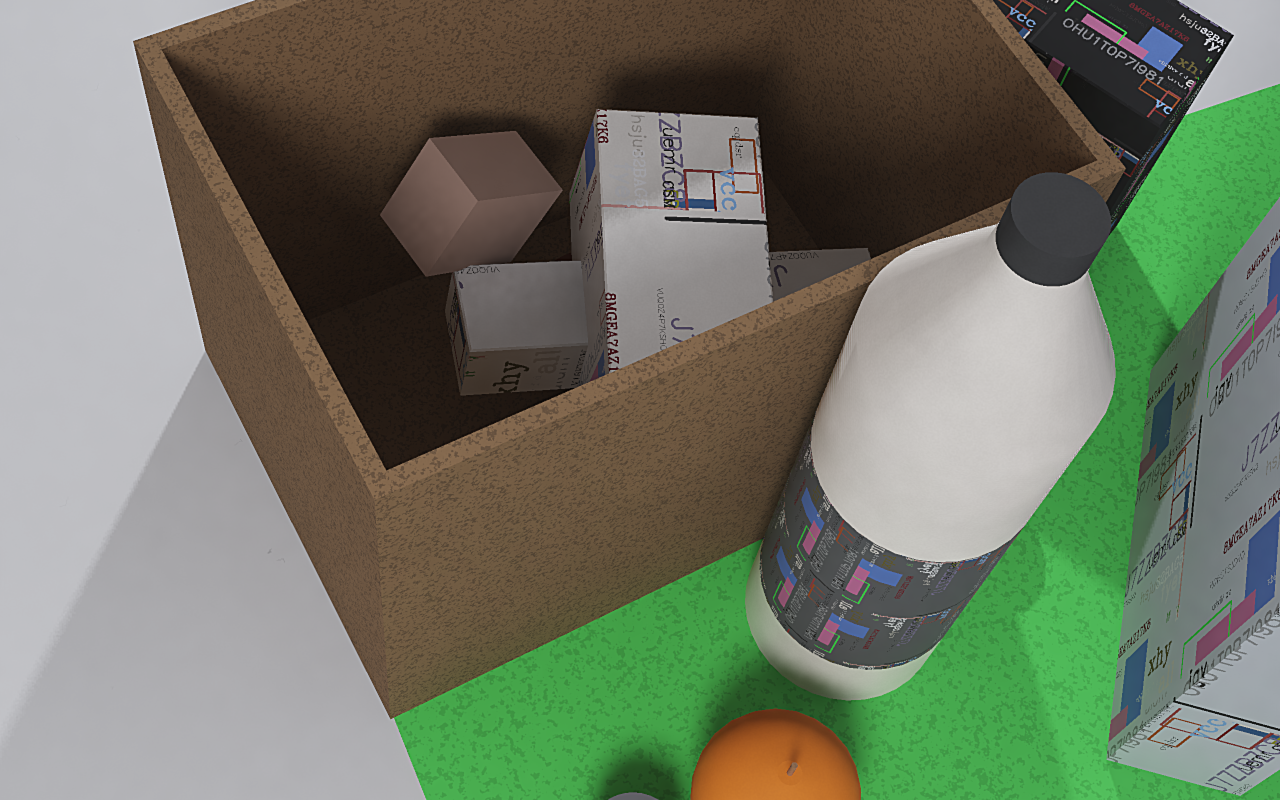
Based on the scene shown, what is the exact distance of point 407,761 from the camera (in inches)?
28.48

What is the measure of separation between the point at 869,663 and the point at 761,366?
0.167 meters

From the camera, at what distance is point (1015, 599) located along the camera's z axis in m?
0.787

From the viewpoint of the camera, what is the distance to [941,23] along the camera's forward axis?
0.688 meters

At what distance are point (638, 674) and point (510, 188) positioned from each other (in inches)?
8.55

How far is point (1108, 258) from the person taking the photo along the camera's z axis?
2.900 feet

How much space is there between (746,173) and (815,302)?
139mm

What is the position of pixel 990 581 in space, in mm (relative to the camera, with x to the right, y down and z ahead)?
(160, 83, 790)

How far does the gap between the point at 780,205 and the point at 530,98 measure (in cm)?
17.2

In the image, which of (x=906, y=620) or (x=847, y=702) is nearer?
(x=906, y=620)

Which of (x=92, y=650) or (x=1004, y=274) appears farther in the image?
(x=92, y=650)

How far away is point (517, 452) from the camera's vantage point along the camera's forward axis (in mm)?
564

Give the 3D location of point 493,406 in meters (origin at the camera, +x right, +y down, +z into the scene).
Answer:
(-0.068, 0.003, 0.803)

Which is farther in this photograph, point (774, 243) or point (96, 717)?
point (774, 243)

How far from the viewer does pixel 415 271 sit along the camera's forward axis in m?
0.827

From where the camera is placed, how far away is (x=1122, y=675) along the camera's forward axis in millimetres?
764

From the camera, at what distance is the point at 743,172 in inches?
28.12
